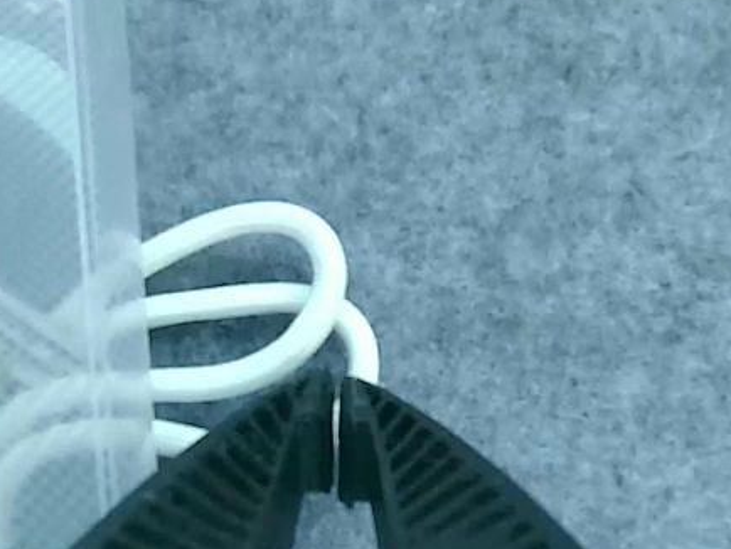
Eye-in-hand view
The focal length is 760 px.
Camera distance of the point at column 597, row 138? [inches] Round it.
6 inches.

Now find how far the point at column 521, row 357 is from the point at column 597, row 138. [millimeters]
45 millimeters.

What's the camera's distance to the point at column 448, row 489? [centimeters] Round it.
10 centimeters.

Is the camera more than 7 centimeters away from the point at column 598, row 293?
Yes.

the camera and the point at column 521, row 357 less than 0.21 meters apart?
Yes.

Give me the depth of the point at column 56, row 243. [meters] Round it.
0.13 meters.

